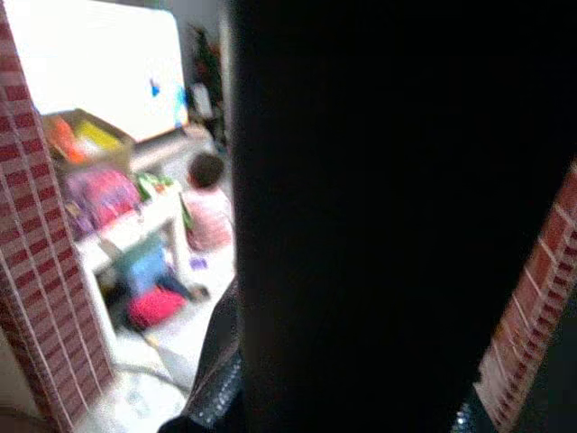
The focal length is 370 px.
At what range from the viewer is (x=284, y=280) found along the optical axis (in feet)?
0.217

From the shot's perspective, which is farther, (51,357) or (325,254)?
(51,357)

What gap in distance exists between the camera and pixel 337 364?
6.8 cm

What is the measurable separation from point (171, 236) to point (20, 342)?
1.823ft

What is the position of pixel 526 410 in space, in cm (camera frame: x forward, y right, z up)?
(46.7, 30.4, -25.6)

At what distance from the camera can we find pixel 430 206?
2.19 inches

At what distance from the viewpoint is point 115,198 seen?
0.975 m

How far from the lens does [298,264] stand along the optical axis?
0.064 metres

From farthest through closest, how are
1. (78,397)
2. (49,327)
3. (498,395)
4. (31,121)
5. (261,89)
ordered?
(78,397), (49,327), (31,121), (498,395), (261,89)

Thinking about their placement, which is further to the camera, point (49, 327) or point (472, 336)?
point (49, 327)

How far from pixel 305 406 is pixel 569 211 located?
0.467 m

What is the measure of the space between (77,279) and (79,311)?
0.078m

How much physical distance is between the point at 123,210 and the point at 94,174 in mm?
118

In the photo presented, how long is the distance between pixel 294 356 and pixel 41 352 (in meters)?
0.890

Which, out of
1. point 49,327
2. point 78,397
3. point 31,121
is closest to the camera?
point 31,121

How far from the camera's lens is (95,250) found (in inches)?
35.75

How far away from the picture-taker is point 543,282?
0.434 meters

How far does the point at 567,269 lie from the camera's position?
0.405m

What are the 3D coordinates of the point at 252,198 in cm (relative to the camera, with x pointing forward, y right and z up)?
(6.0, -0.6, 0.2)

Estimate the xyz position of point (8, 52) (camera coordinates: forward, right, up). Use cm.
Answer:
(63.5, -48.9, 27.7)

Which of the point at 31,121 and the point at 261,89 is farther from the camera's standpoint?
the point at 31,121

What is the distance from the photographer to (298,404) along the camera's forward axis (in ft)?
0.234

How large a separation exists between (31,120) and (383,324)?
81.8cm
